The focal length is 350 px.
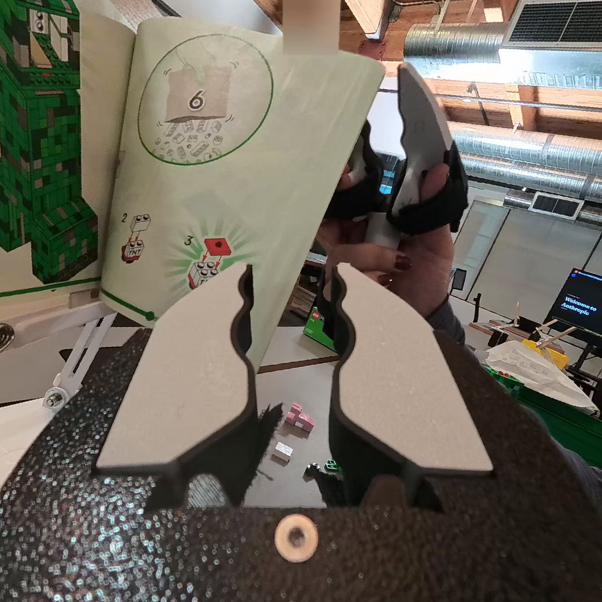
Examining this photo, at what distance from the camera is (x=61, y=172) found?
0.616 feet

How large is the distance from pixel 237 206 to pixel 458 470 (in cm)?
15.8

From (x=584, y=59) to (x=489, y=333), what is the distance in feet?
6.64

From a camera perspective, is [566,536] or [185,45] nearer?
[566,536]

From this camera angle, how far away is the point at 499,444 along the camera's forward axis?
0.222 ft

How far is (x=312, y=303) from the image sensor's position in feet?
16.38

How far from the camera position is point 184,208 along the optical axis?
0.642ft

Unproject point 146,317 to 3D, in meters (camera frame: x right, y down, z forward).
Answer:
(-0.089, 0.009, 0.200)

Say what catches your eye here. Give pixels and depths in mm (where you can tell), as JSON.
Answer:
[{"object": "desk", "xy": [299, 368], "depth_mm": 703}, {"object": "white stand", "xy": [7, 331], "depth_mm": 151}, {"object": "grey brick", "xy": [283, 452], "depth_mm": 415}, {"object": "small pink brick", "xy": [303, 419], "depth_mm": 491}, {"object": "green box", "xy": [320, 322]}]

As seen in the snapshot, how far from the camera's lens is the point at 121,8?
0.22 m

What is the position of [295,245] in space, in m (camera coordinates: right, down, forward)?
(-0.003, -0.028, 0.174)

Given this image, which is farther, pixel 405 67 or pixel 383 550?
pixel 405 67

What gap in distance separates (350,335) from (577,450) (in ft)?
2.71

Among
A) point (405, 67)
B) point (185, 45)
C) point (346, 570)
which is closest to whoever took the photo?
point (346, 570)

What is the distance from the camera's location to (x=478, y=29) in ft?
8.60

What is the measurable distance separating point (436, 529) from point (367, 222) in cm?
22.1

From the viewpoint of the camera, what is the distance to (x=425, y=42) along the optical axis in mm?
2834

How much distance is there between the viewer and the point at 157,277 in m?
0.20
